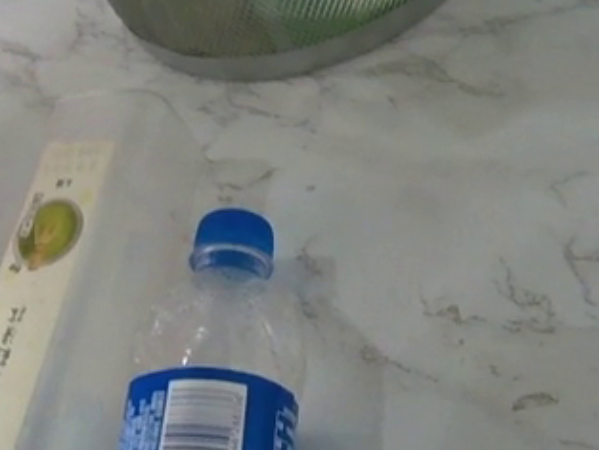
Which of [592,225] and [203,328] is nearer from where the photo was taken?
[203,328]

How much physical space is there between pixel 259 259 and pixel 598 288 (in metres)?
0.12

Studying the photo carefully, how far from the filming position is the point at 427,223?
11.81 inches

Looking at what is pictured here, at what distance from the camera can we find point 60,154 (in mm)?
294

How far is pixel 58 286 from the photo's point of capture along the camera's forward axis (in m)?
0.26

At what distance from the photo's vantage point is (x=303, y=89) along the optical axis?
0.36 metres

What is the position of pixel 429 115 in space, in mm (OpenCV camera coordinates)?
(56, -47, 328)

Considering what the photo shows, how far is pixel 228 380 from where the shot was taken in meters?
0.23

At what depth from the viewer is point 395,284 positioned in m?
0.29

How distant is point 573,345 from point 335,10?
0.17m

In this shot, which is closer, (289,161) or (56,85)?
(289,161)

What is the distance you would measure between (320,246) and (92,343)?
0.10m

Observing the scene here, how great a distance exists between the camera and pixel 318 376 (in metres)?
0.28

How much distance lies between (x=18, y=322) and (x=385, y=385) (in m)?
0.13

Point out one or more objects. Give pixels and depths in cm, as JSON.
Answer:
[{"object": "blue-label bottle", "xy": [203, 447], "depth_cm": 21.6}]

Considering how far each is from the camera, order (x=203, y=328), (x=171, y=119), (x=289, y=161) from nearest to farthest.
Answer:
(x=203, y=328)
(x=171, y=119)
(x=289, y=161)

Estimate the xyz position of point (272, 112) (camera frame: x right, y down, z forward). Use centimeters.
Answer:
(-1.3, -5.3, 35.4)

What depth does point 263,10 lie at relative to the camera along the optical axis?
32.5 centimetres
